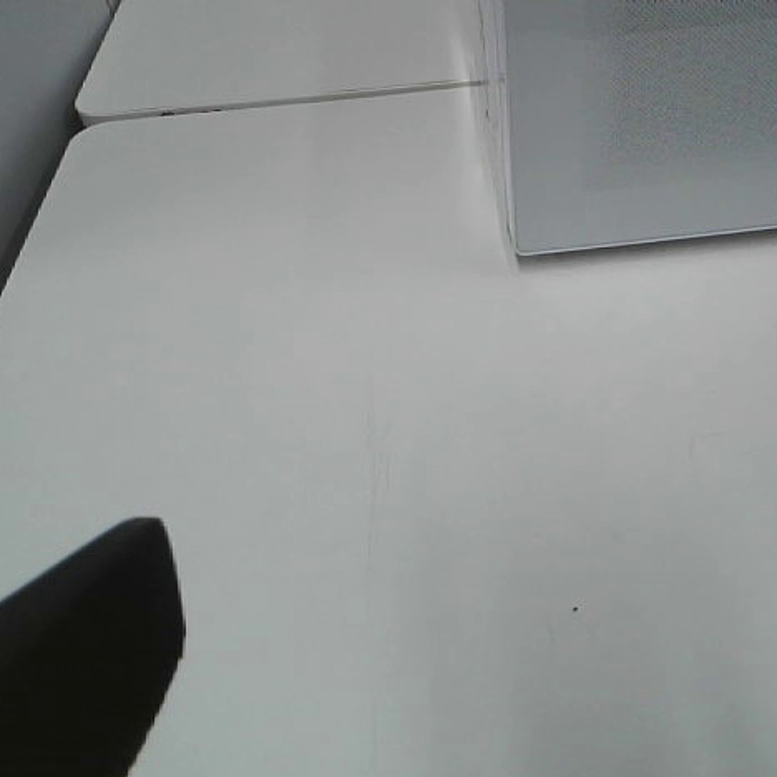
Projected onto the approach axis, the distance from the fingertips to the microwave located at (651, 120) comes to 38 cm.
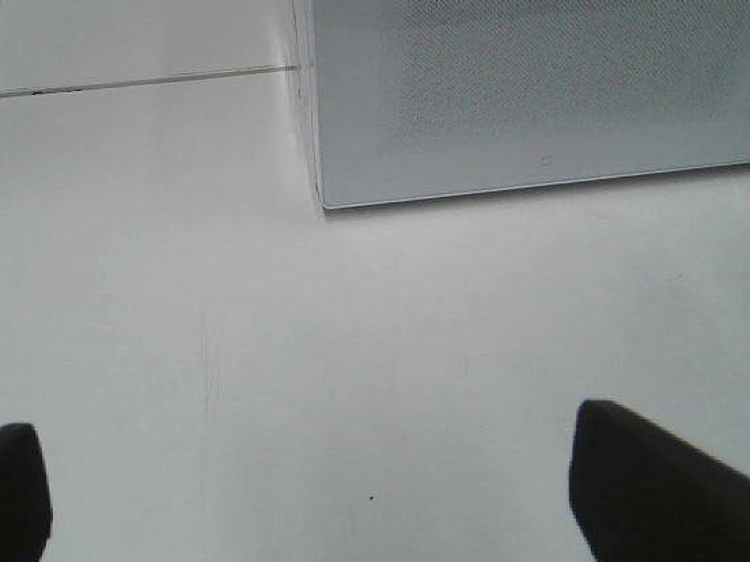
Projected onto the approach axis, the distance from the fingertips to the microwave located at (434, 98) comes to 38 cm.
